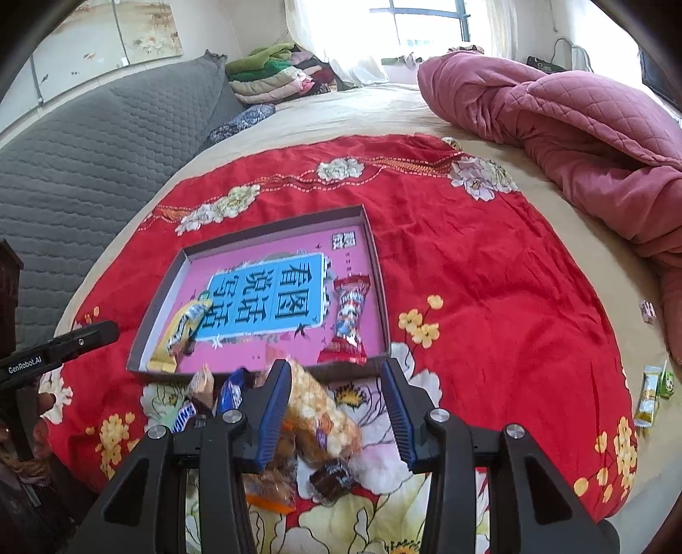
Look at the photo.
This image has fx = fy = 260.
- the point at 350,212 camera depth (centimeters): 34.5
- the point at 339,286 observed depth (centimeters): 26.6
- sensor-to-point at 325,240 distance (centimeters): 34.8
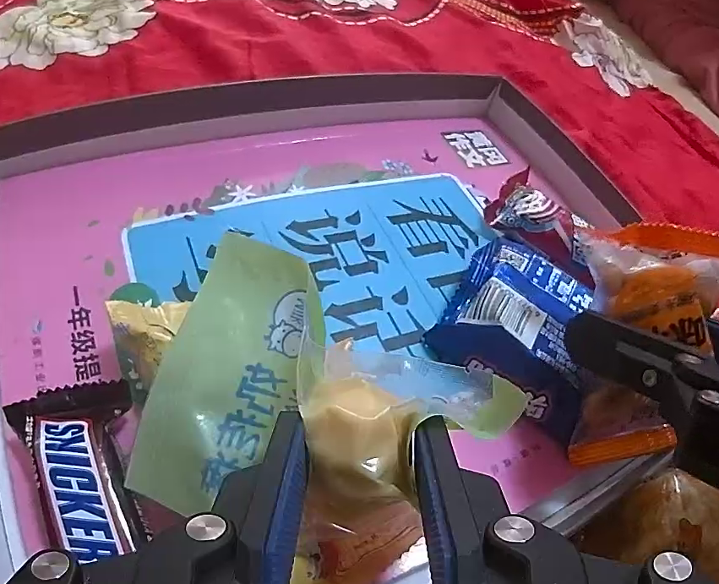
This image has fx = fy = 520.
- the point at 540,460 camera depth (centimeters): 17.4
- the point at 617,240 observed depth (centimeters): 16.5
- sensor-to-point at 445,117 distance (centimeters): 29.9
